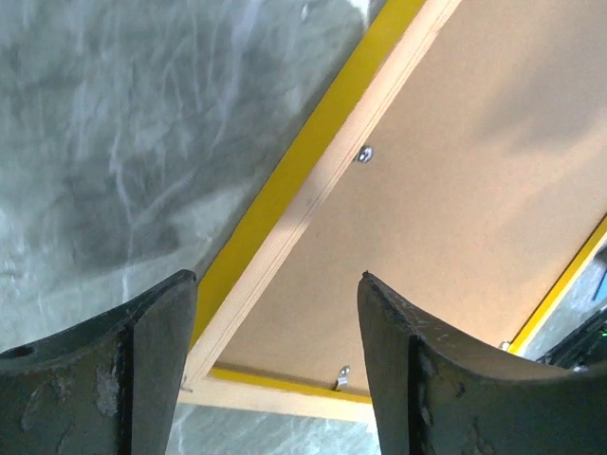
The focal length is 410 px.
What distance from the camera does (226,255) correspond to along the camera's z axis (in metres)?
0.17

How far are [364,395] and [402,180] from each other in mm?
150

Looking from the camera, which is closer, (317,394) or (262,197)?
(262,197)

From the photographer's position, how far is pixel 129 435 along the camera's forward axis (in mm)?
88

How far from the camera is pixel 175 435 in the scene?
206mm

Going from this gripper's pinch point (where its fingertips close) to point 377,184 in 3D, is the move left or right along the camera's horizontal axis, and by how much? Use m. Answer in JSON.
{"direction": "right", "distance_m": 0.044}

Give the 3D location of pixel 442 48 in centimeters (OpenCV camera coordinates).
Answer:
(6.0, -7.7, 17.8)

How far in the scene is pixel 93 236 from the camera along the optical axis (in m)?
0.14

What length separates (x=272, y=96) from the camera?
15.5 centimetres

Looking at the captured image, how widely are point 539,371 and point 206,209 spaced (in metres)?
0.13

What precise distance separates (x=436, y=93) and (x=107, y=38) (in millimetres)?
137

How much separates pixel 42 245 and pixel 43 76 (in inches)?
2.12

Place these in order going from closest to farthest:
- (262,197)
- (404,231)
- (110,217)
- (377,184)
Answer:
1. (110,217)
2. (262,197)
3. (377,184)
4. (404,231)

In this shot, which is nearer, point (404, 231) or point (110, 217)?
point (110, 217)

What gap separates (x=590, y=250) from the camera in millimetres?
379

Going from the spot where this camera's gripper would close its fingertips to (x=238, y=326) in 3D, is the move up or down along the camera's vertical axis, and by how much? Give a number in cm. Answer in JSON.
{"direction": "down", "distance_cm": 2.6}

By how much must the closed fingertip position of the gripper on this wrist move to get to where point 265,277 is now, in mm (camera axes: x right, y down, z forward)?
(-6, 2, 20)

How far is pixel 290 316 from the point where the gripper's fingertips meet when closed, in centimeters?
5.6

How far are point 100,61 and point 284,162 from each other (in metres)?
0.07

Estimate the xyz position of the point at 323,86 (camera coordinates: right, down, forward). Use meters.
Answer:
(0.008, -0.057, 0.166)

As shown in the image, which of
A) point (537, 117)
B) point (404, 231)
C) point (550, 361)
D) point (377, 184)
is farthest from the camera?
point (550, 361)

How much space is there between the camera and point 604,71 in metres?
0.26

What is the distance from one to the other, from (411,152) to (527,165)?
0.11m

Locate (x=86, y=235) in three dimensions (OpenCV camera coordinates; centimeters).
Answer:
(-7.5, 0.3, 13.9)

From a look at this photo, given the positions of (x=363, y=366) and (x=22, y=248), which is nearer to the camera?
(x=22, y=248)

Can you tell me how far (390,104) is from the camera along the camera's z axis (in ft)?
0.57

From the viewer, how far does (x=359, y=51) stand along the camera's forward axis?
0.539 ft
